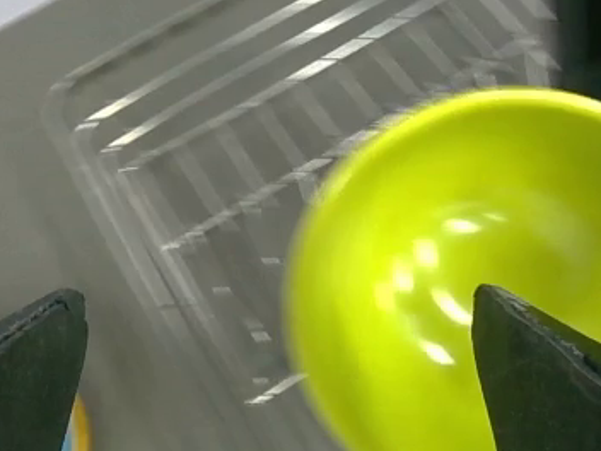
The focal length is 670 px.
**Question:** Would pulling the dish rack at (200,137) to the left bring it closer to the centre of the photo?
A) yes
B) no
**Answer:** B

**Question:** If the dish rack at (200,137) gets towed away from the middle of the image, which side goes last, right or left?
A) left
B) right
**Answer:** B

